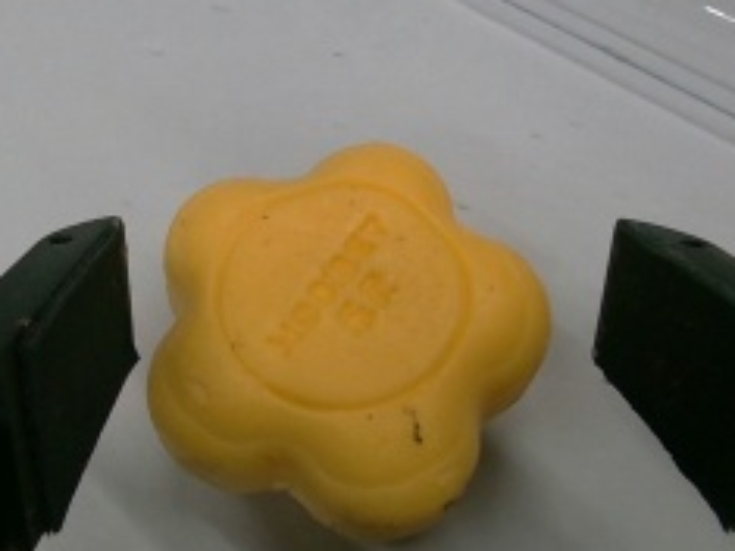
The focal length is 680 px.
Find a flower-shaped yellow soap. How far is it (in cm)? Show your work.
Position in the image: (354, 330)
Endpoints: (166, 264), (521, 395)
Size in the image = sqrt((521 - 166)^2 + (395 - 264)^2) = 378 px
True size: about 5.8 cm
Depth = focal length * true size / size in the image = 680 * 5.8 / 378 = 10.4 cm
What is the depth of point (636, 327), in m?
0.089
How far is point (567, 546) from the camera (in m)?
0.115
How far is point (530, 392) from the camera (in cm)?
12.8
